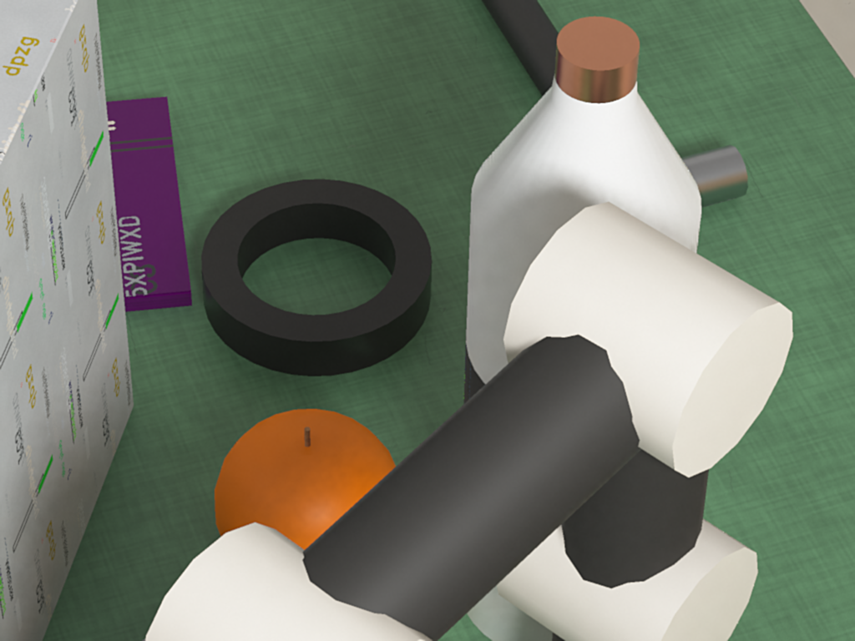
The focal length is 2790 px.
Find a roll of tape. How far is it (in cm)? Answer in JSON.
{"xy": [316, 334], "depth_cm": 130.1}
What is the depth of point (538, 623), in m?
1.18
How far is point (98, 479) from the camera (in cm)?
125.5
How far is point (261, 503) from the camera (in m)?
1.18
